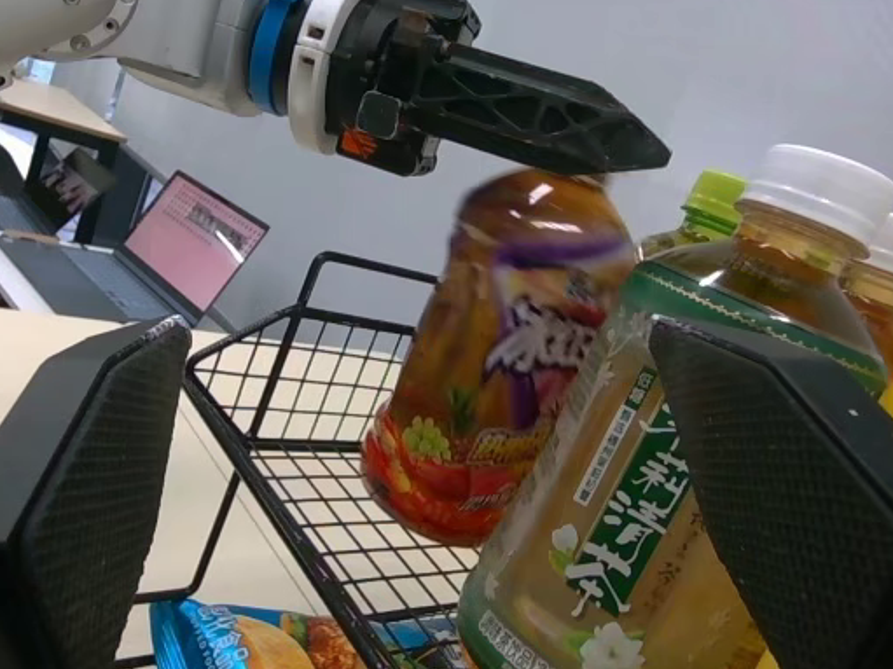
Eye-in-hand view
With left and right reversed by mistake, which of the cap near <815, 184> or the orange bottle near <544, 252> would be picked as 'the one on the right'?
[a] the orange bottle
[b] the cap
a
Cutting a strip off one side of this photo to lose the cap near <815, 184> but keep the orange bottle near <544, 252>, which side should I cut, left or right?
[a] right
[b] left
a
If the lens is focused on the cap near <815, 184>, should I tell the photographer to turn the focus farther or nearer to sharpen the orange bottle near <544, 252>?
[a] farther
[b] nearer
a
